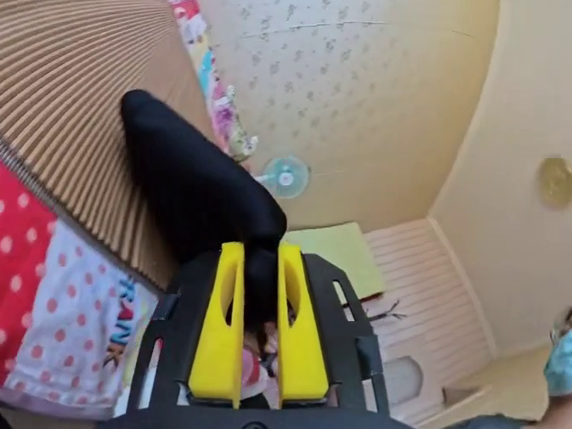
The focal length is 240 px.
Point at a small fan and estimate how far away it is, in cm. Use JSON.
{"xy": [286, 178], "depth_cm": 202.4}
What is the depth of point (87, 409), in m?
0.16
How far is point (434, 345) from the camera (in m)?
2.49
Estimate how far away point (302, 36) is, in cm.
133.2
